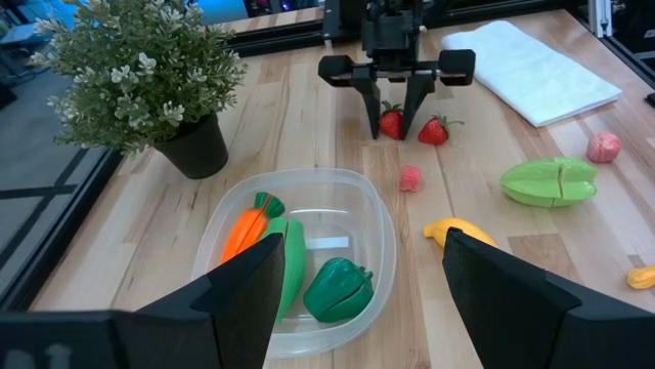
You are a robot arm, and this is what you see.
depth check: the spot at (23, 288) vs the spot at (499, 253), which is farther The spot at (23, 288)
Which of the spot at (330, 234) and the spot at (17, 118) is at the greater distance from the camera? The spot at (17, 118)
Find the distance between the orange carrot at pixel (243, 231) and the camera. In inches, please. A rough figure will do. 12 inches
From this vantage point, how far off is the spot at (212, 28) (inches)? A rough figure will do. 14 inches
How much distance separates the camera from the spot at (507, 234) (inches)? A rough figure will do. 12 inches
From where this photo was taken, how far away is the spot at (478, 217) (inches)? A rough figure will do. 13 inches
